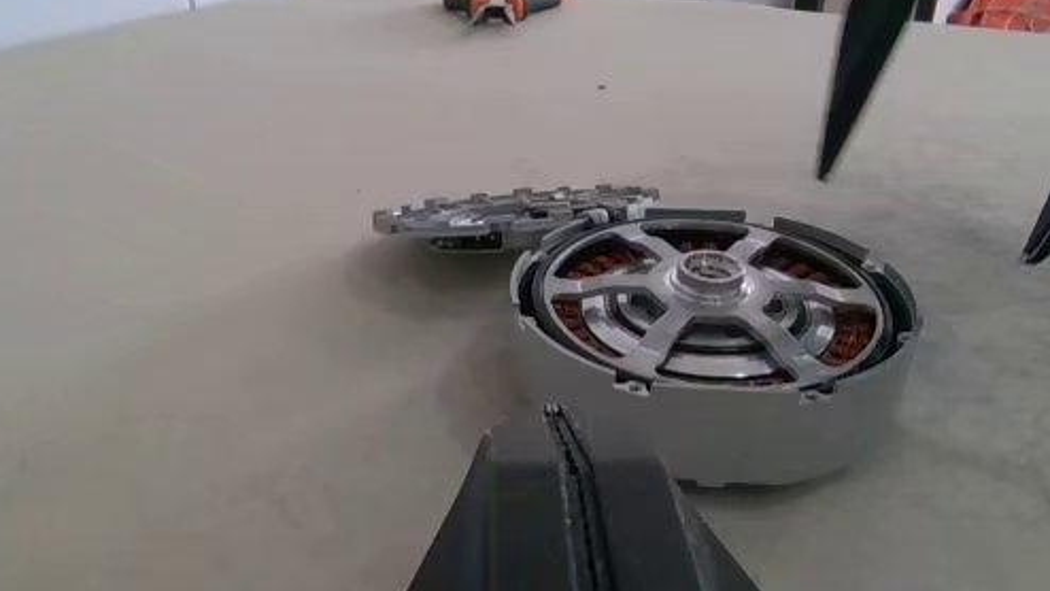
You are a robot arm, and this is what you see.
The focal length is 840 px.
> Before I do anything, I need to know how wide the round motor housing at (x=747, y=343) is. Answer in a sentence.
Side to side, the width of the round motor housing at (x=747, y=343) is about 8.8 centimetres.
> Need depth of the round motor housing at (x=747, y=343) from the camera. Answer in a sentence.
From where the picture was taken, the round motor housing at (x=747, y=343) is about 19.1 centimetres away.
